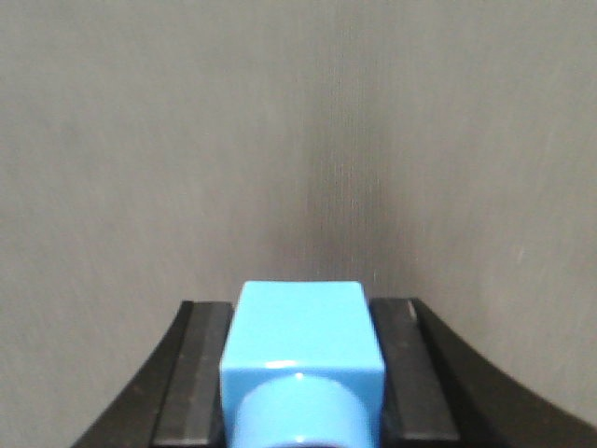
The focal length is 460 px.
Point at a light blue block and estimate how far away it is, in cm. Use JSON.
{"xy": [301, 366], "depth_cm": 8.0}
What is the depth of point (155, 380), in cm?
8.3
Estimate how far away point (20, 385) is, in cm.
28.6
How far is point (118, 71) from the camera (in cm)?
36.9
